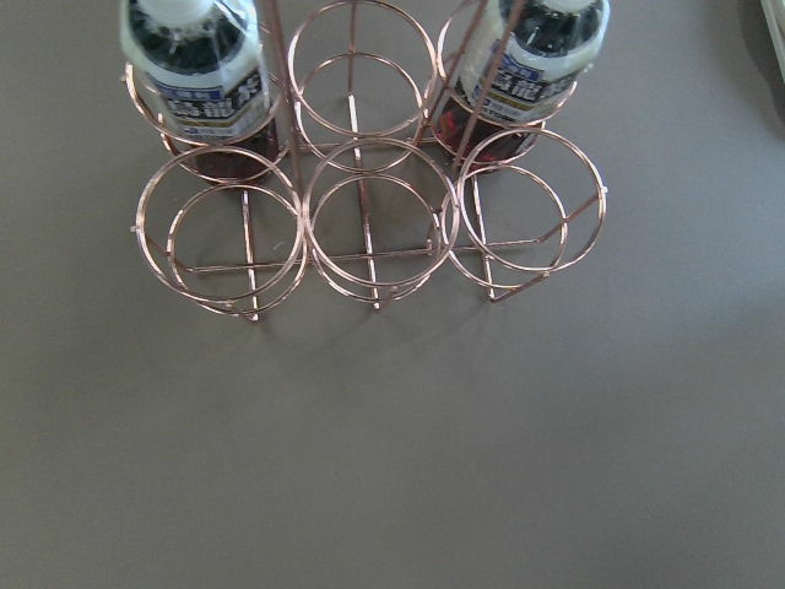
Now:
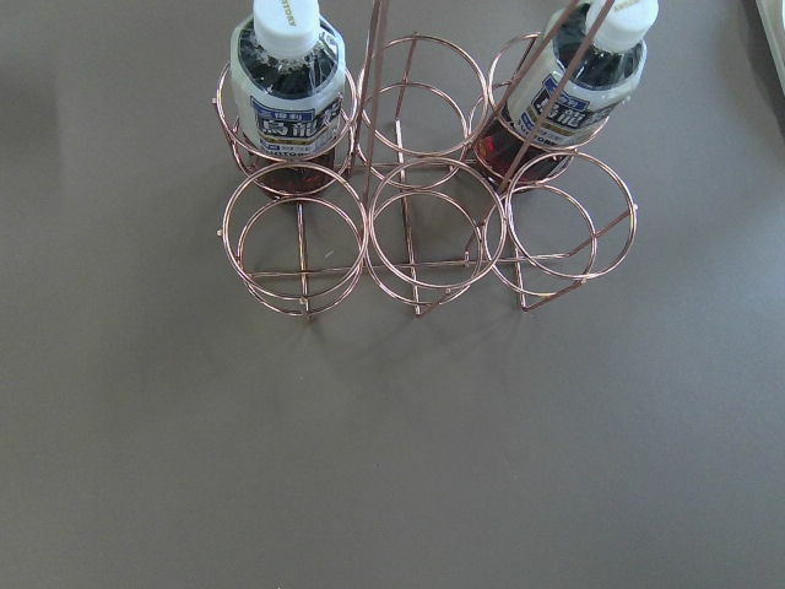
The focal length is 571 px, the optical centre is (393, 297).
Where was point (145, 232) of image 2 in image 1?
[76, 225]
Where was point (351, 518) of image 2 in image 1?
[303, 530]
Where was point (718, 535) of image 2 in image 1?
[701, 540]
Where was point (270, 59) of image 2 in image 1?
[161, 28]
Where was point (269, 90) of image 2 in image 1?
[165, 64]
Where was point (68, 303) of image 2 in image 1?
out of view
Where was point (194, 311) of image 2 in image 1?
[130, 310]
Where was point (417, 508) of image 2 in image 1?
[375, 518]
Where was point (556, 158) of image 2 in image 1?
[520, 135]
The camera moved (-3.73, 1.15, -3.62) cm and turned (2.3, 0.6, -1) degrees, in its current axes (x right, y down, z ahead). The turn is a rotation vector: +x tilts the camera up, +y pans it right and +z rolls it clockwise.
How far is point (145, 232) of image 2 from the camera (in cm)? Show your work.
Same point in image 1: (76, 225)
Lens distortion: small
Without the rotation = (76, 225) rotated by (-2.3, -0.6, 1) degrees = (71, 242)
Parallax in x = 71 − 145 = -74 px
Pixels from centre = 71 − 393 = -322 px
Depth = (focal length × move right − pixels from centre × move ahead) / parallax = (571 × (-3.73) − (-322) × (-3.62)) / (-74) = (-2129.83 − 1165.64) / (-74) = -3295.47 / (-74) = 44.5 cm
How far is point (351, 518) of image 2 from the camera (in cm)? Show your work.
Same point in image 1: (303, 530)
Lens distortion: small
Without the rotation = (303, 530) rotated by (-2.3, -0.6, 1) degrees = (291, 556)
Parallax in x = 291 − 351 = -60 px
Pixels from centre = 291 − 393 = -102 px
Depth = (focal length × move right − pixels from centre × move ahead) / parallax = (571 × (-3.73) − (-102) × (-3.62)) / (-60) = (-2129.83 − 369.24) / (-60) = -2499.07 / (-60) = 41.7 cm
